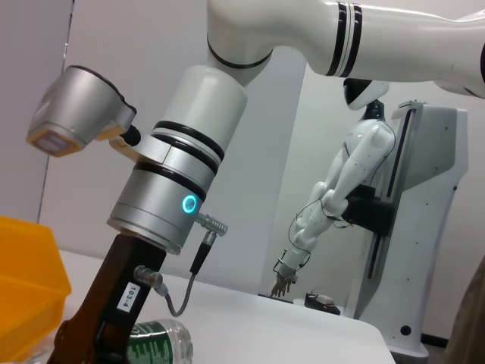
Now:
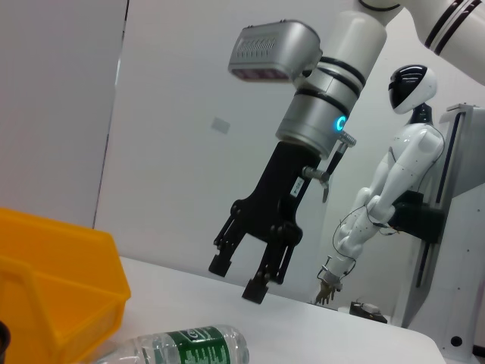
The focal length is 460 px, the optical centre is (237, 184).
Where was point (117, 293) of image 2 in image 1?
[56, 289]
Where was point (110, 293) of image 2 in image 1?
[49, 289]
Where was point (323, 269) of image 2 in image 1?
[279, 262]
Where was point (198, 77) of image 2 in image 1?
[148, 67]
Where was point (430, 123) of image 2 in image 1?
[382, 119]
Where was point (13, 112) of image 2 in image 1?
out of view
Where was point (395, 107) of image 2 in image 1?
[349, 103]
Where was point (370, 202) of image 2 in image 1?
[325, 196]
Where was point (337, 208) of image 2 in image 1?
[294, 202]
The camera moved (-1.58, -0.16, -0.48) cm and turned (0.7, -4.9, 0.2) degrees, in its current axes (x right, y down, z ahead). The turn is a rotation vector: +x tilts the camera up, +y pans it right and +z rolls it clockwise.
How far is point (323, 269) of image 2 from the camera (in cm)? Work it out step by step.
Match in image 1: (279, 262)
Lens distortion: small
With the camera's turn undone = (279, 262) rotated by (-0.7, 4.9, -0.2) degrees = (320, 269)
Disparity in x = 320 − 323 = -3 px, too small to triangulate
Depth ≈ 211.1 cm
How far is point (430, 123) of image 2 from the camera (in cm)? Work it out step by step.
Match in image 1: (382, 119)
Lens distortion: small
With the camera's turn undone = (382, 119) rotated by (-0.7, 4.9, -0.2) degrees = (426, 122)
Disparity in x = 426 − 430 = -4 px, too small to triangulate
Depth ≈ 200.6 cm
